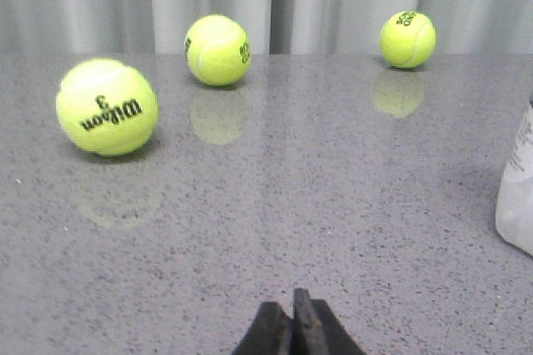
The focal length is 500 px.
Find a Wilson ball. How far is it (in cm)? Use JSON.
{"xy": [407, 36], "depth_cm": 56.3}
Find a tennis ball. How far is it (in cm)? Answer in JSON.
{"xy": [105, 101], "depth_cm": 33.3}
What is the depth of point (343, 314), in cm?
24.5
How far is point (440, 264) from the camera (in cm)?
28.6
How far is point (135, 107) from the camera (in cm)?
34.4
